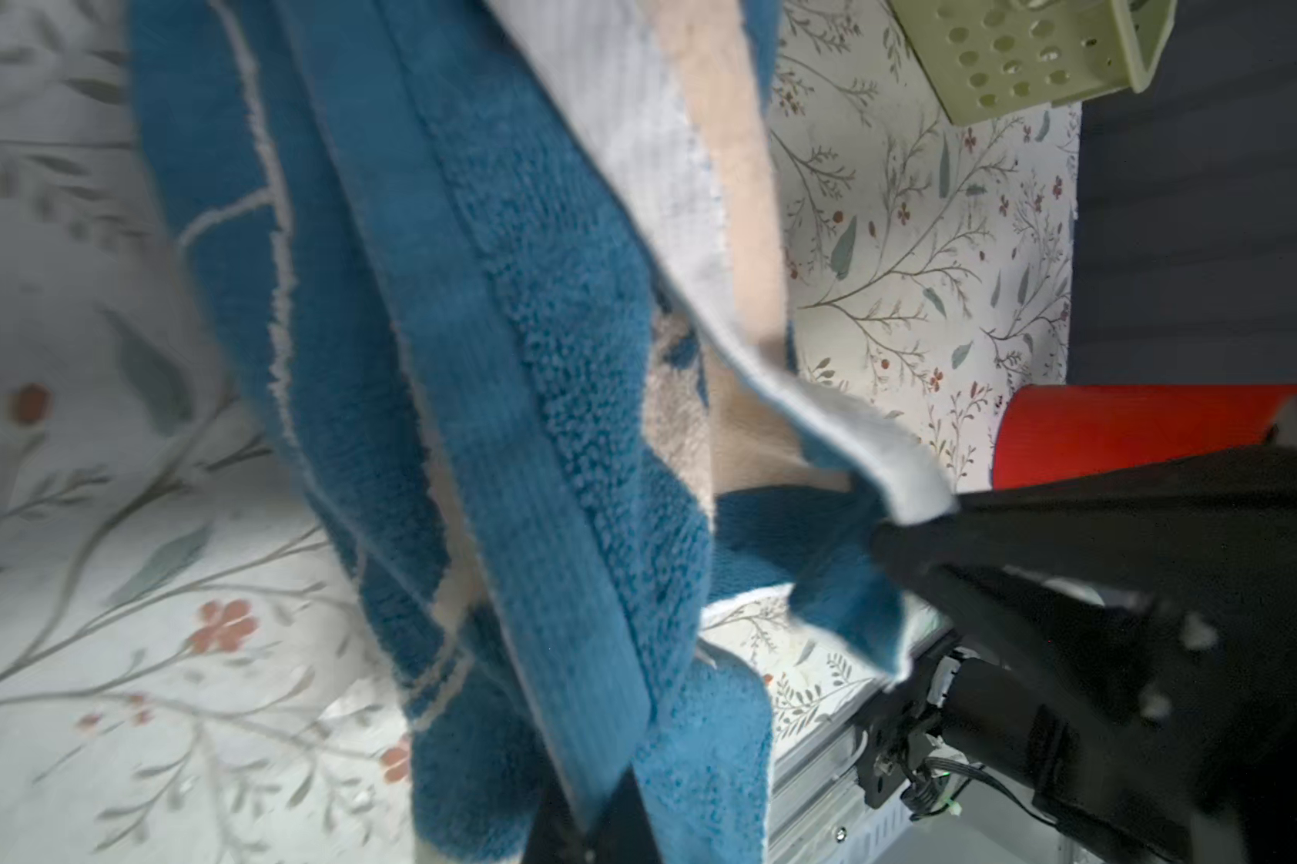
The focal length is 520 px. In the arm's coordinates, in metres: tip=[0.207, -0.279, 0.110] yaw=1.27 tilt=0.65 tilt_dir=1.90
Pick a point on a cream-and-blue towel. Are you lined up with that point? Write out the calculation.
Cream-and-blue towel: pixel (470, 197)
Spot straight below the gripper: (430, 596)
Error right in the picture ~ -0.019 m (as if seen from straight overhead; perspective puts the point's pixel right of the landing spot)
Error up in the picture ~ 0.088 m
Picture right, in the arm's axes = (cos(yaw), sin(yaw)) = (cos(1.27), sin(1.27)) = (0.296, 0.955)
Picture up, in the arm's axes = (-sin(yaw), cos(yaw)) = (-0.955, 0.296)
Move = error right * picture right + error up * picture up = -0.019 * (0.296, 0.955) + 0.088 * (-0.955, 0.296) = (-0.090, 0.008) m
New position = tip + move = (0.207, -0.279) + (-0.090, 0.008) = (0.117, -0.271) m
Distance to move = sqrt((-0.090)**2 + 0.008**2) = 0.090 m
Lined up (within 0.02 m)? 0.090 >= 0.02, so no
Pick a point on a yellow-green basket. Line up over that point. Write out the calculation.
Yellow-green basket: pixel (1010, 55)
Spot straight below the gripper: (430, 596)
Error right in the picture ~ 0.280 m
Error up in the picture ~ 0.222 m
Picture right, in the arm's axes = (cos(yaw), sin(yaw)) = (cos(1.27), sin(1.27)) = (0.296, 0.955)
Picture up, in the arm's axes = (-sin(yaw), cos(yaw)) = (-0.955, 0.296)
Move = error right * picture right + error up * picture up = 0.280 * (0.296, 0.955) + 0.222 * (-0.955, 0.296) = (-0.129, 0.333) m
New position = tip + move = (0.207, -0.279) + (-0.129, 0.333) = (0.078, 0.054) m
Distance to move = sqrt((-0.129)**2 + 0.333**2) = 0.357 m
Lined up before moving (within 0.02 m)? 0.357 >= 0.02, so no
